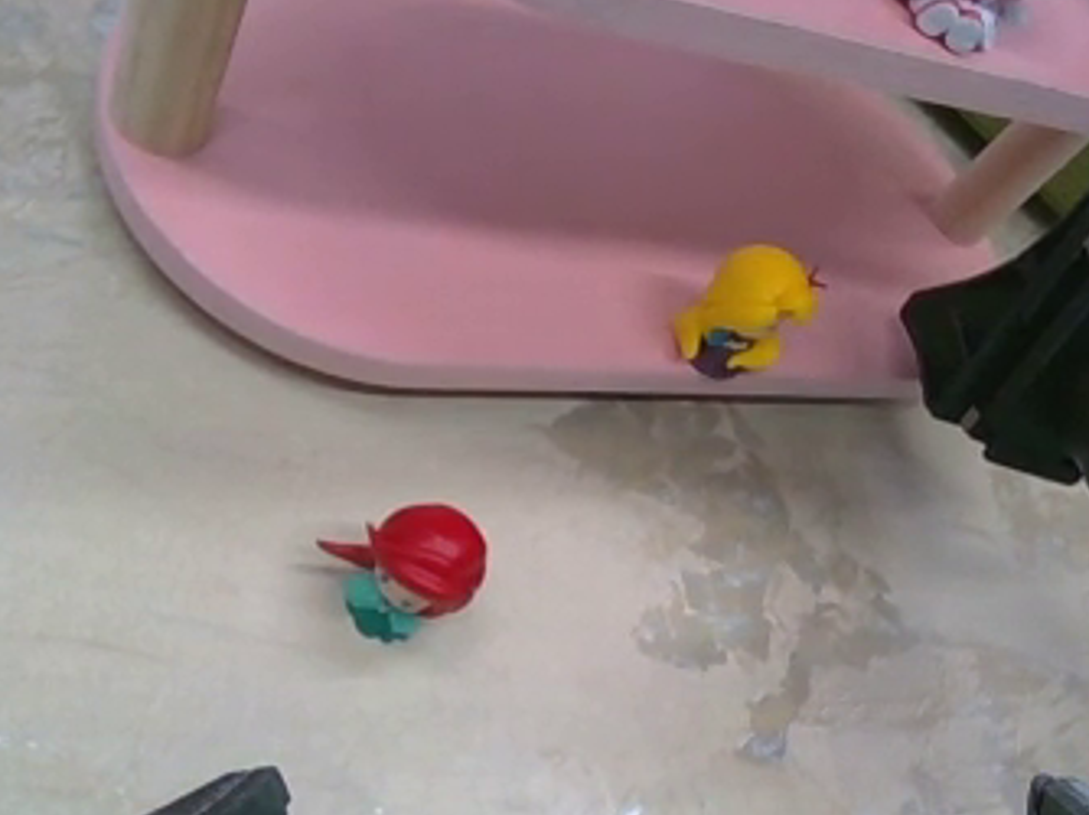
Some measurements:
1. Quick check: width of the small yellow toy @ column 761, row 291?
3.3 cm
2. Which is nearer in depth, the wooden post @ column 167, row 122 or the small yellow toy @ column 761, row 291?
the wooden post
